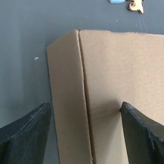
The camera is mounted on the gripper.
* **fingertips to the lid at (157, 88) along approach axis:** 3cm
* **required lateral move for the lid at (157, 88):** Right
